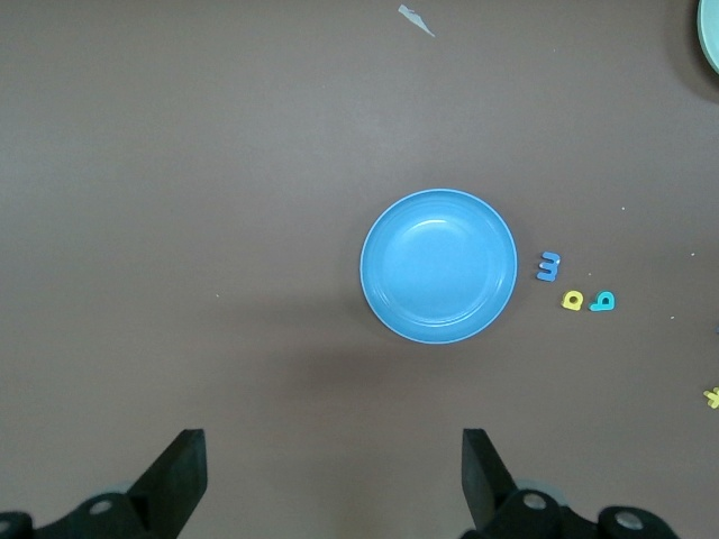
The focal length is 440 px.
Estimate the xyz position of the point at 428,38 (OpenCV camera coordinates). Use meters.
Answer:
(0.080, -0.287, 0.527)

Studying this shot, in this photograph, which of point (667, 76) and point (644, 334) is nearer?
point (667, 76)

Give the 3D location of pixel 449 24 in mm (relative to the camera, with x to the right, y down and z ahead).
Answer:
(105, -304, 524)

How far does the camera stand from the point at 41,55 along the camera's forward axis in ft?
1.758

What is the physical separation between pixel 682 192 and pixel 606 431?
33.6 centimetres

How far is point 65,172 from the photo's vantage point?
0.558 meters

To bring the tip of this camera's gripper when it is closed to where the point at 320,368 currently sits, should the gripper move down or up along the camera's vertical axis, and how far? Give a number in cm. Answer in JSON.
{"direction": "down", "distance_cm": 6.7}

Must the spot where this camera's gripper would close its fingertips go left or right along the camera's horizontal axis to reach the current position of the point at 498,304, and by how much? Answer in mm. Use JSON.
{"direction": "right", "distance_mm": 183}

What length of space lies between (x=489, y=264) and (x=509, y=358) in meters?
0.135

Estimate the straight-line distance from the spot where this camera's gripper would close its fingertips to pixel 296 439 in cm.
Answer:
48.5

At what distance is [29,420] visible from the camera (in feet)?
2.005

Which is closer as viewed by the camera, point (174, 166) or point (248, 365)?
point (174, 166)

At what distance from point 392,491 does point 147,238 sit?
487 millimetres

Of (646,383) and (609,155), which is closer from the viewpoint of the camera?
(609,155)

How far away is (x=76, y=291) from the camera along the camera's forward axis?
1.908ft

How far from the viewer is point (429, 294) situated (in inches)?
22.44

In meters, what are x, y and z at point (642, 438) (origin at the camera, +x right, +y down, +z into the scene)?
(0.391, 0.230, 0.604)

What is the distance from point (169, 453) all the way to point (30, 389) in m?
0.633

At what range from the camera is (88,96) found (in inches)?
21.35

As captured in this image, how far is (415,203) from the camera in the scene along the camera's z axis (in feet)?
1.787

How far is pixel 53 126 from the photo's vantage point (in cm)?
54.9

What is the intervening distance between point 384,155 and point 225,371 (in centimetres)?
35.9

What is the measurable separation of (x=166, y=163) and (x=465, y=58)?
39.7cm

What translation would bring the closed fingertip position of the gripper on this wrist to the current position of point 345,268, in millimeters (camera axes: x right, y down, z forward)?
(-13, -69, 408)

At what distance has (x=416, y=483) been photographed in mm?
619
